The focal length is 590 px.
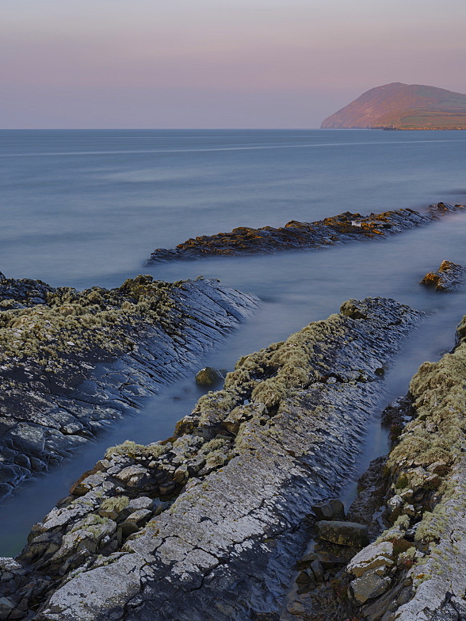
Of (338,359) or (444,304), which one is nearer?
(338,359)

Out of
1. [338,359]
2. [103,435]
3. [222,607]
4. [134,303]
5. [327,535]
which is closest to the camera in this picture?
[222,607]

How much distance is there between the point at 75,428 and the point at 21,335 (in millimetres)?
2467

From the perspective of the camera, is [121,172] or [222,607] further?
[121,172]

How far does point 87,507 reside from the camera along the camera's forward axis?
6794 mm

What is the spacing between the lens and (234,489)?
6998 millimetres

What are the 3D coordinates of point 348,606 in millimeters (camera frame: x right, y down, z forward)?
(1055, 2703, 5592)

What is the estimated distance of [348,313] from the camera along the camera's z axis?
14.3 meters

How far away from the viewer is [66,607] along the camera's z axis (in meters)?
5.19

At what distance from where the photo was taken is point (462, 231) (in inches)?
1168

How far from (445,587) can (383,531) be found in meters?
1.31

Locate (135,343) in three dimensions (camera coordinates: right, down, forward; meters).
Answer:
(-2.00, 0.67, 12.12)

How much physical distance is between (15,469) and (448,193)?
4427cm

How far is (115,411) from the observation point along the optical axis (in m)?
10.1

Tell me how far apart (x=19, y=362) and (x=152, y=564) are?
5.46 meters

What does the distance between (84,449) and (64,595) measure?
3867 millimetres

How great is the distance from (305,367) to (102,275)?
40.3ft

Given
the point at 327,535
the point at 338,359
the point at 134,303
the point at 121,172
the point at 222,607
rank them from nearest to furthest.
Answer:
the point at 222,607
the point at 327,535
the point at 338,359
the point at 134,303
the point at 121,172

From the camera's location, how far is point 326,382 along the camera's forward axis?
10.4 meters

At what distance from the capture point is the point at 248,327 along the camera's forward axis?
15.1 metres

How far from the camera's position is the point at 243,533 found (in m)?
6.41

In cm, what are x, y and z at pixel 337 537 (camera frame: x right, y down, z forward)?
(114, 248, 665)

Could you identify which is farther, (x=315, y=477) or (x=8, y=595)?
(x=315, y=477)
